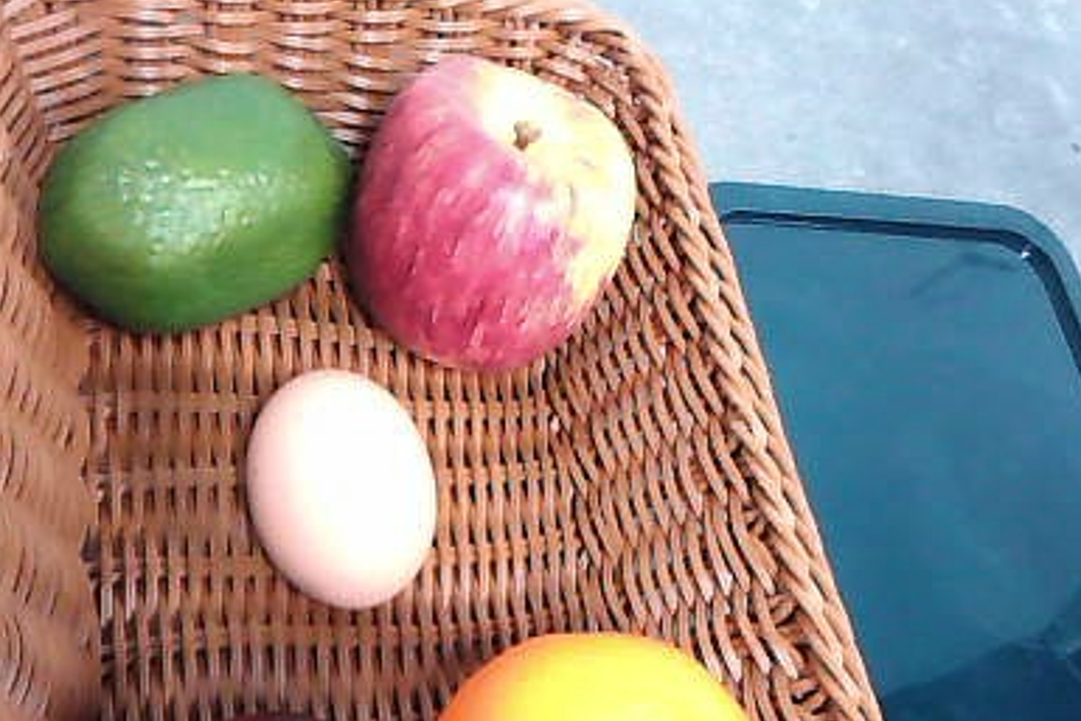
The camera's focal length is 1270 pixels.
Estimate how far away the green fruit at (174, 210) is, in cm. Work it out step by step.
Actual size ≈ 7.7 cm
Edges: (46, 257), (342, 151)
Apparent size = √((342 - 46)² + (257 - 151)²) = 314 px
Depth = focal length · actual size / apparent size = 1270 · 7.7 / 314 = 31.1 cm
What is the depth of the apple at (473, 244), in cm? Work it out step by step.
Actual size ≈ 7.6 cm
Edges: (420, 352), (553, 86)
Apparent size = √((553 - 420)² + (352 - 86)²) = 297 px
Depth = focal length · actual size / apparent size = 1270 · 7.6 / 297 = 32.5 cm
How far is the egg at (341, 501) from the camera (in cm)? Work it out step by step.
Actual size ≈ 5.7 cm
Edges: (341, 371), (341, 607)
Apparent size = 607 - 371 = 236 px
Depth = focal length · actual size / apparent size = 1270 · 5.7 / 236 = 30.7 cm
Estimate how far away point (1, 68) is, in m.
0.307
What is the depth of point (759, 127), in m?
0.470
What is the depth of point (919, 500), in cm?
40.8
